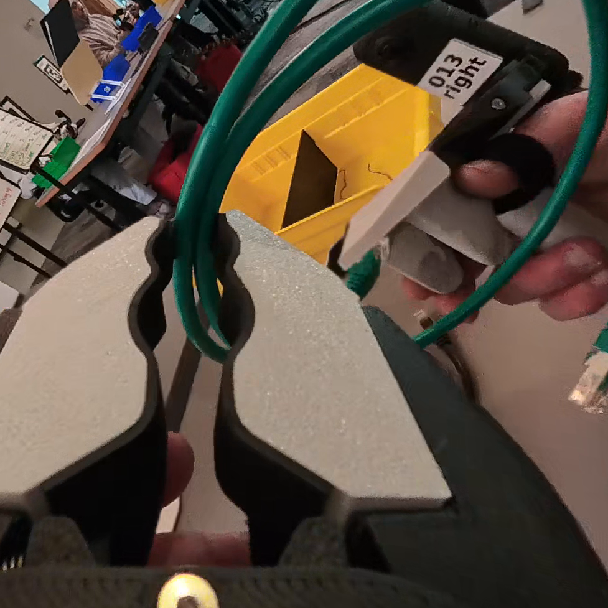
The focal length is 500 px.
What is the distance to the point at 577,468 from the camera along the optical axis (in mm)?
344

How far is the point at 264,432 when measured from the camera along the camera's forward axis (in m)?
0.073

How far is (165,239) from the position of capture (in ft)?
0.369

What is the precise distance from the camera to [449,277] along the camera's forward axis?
0.275 m

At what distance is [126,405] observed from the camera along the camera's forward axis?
2.81 inches

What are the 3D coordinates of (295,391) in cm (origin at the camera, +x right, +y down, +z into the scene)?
(-0.3, 1.3, 8.0)

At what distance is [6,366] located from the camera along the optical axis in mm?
73

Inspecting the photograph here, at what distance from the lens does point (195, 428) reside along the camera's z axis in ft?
1.904

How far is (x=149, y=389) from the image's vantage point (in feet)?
0.244

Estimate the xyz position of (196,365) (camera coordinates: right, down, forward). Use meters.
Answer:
(-0.148, 0.080, 0.647)

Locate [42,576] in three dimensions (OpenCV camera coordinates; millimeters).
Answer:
(-27, 28, 49)

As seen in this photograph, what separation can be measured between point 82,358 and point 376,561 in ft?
0.164

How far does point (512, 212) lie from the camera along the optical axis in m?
0.253
